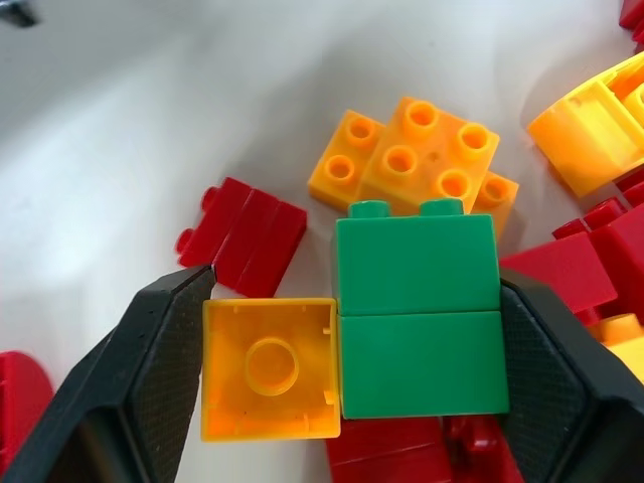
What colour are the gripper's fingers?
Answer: Black
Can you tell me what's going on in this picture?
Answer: A black gripper is around some green and yellow toy bricks, with more red and yellow bricks scattered on a pale surface.
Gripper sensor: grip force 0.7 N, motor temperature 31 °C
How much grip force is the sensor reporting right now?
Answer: 0.7 N
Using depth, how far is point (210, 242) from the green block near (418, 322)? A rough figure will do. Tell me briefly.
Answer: Roughly 3 in in a straight line.
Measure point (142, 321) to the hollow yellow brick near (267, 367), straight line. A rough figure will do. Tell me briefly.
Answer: Around 1 in, point to point.
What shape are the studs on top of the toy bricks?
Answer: The studs are round, like short cylinders.
